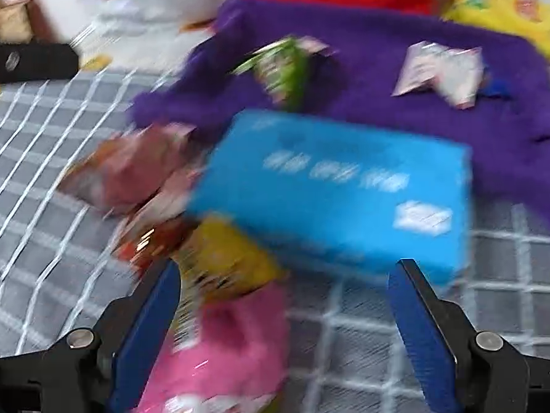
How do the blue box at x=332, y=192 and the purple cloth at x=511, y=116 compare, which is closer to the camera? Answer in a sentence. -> That would be the blue box.
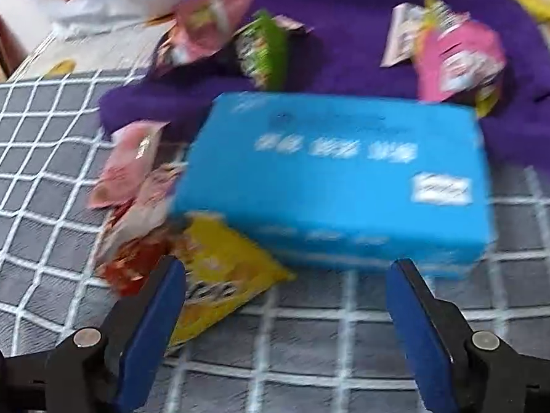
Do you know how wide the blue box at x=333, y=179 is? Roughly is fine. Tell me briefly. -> 9 centimetres
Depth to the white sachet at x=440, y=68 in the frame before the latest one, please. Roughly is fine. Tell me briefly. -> Maybe 32 centimetres.
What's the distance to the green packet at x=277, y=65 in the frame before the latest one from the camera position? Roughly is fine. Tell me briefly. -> 31 centimetres from the camera.
